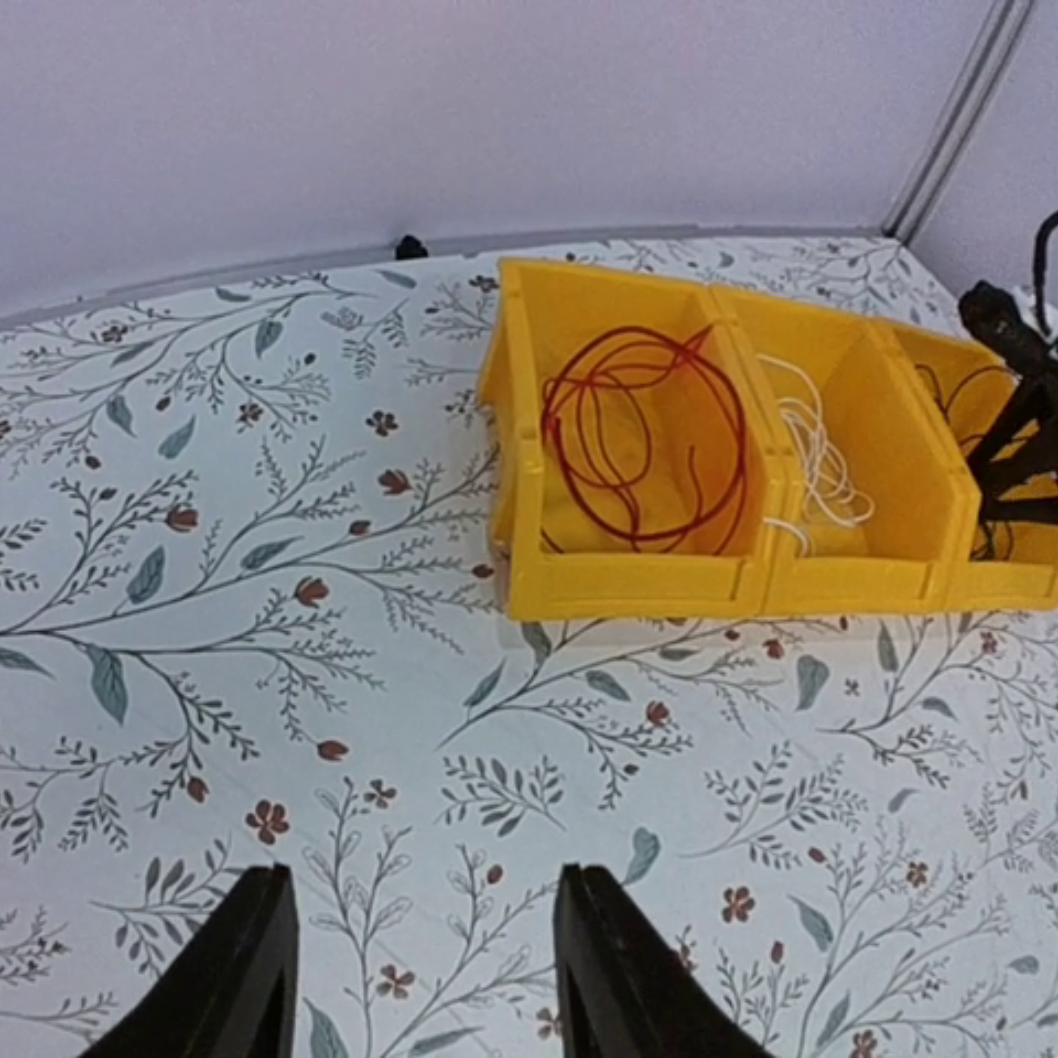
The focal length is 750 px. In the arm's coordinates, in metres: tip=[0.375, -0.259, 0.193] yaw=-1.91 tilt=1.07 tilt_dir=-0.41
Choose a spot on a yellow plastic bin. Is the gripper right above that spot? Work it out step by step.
Yellow plastic bin: pixel (845, 351)
Going straight down, the gripper lands at: (356, 954)
Gap right in the image ≈ 0.267 m
Gap up in the image ≈ 0.299 m
Image right, in the arm's axes = (cos(yaw), sin(yaw)) = (cos(-1.91), sin(-1.91)) = (-0.333, -0.943)
Image up, in the arm's axes = (-sin(yaw), cos(yaw)) = (0.943, -0.333)
Move = gap right × image right + gap up × image up = 0.267 × (-0.333, -0.943) + 0.299 × (0.943, -0.333) = (0.193, -0.351) m
New position = tip + move = (0.375, -0.259) + (0.193, -0.351) = (0.568, -0.610) m
Length of the move = √(0.193² + (-0.351)²) = 0.401 m
Lined up (within 0.02 m)? 0.401 ≥ 0.02, so no
